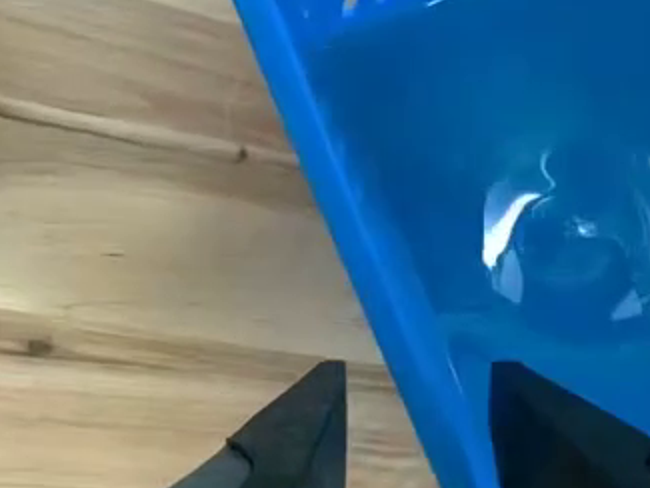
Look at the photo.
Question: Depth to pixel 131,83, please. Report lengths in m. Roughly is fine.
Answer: approx. 0.14 m

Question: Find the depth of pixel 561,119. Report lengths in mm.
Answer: approx. 138 mm

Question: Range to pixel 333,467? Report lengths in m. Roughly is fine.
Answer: approx. 0.08 m

